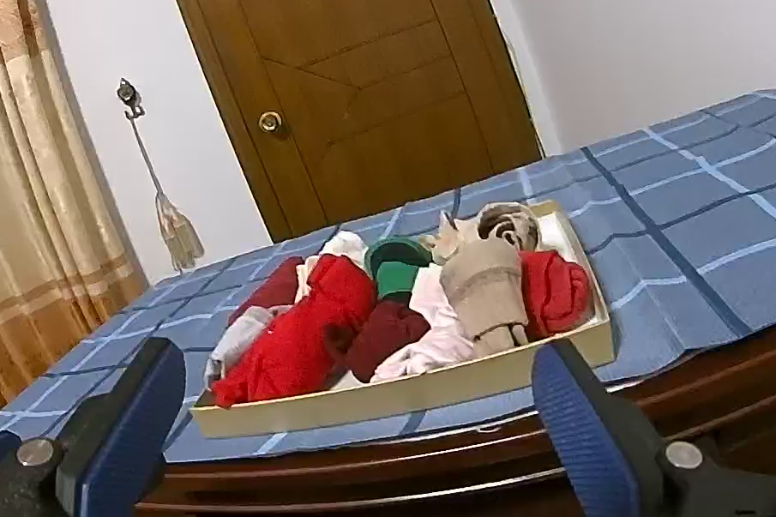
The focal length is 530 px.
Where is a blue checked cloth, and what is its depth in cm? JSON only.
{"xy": [724, 220], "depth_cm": 36.8}
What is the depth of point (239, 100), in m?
1.530
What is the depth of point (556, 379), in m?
0.098
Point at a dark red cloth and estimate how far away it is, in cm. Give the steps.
Position in the image: (290, 360)
Endpoints: (272, 322), (330, 371)
Apparent span = sqrt((330 - 272)**2 + (371 - 322)**2) = 76 px
Actual span ~ 5.8 cm
Distance from the camera = focal length * actual span / apparent span = 530 * 5.8 / 76 = 40.4 cm
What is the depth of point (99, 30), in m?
1.446
